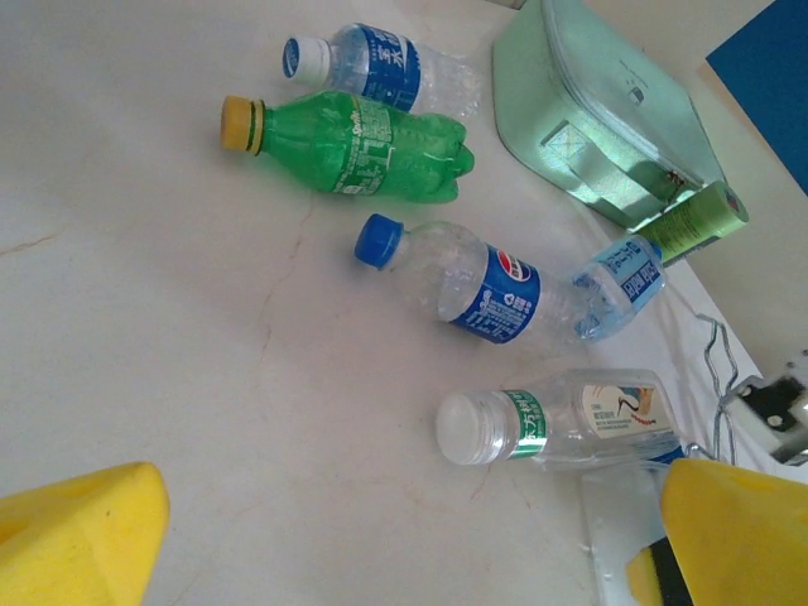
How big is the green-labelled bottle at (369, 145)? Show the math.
Actual size ~ 16.1 cm
Opposite edges: (221, 129), (472, 157)
Size in the image = sqrt((472 - 221)**2 + (157 - 129)**2) = 253 px
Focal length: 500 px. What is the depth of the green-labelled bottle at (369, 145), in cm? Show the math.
Depth = focal length * actual size / size in the image = 500 * 16.1 / 253 = 31.8 cm
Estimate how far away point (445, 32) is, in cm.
53.8
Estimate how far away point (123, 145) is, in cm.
26.7
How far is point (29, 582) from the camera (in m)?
0.06
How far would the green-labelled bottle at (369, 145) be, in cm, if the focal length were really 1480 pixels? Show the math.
Depth = focal length * actual size / size in the image = 1480 * 16.1 / 253 = 94.2 cm
